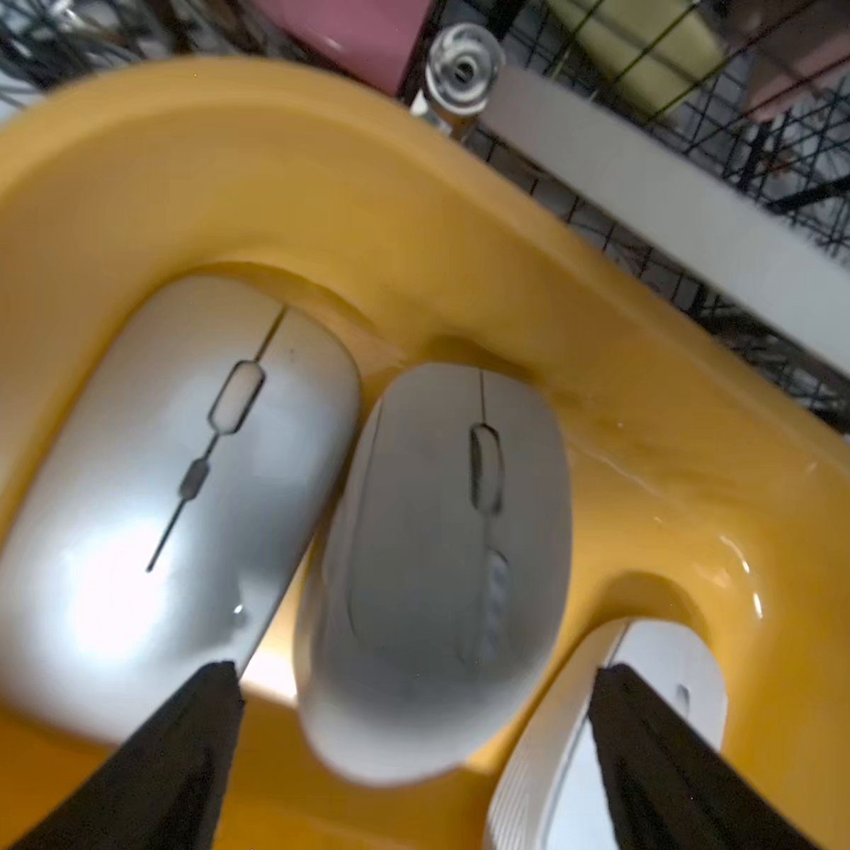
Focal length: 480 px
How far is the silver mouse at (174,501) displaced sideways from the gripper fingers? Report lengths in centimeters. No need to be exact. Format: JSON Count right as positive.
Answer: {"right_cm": -5}
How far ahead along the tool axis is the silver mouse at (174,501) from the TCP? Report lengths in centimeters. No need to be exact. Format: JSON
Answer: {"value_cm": 2}
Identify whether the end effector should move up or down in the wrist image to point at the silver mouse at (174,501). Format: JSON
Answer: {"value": "up"}
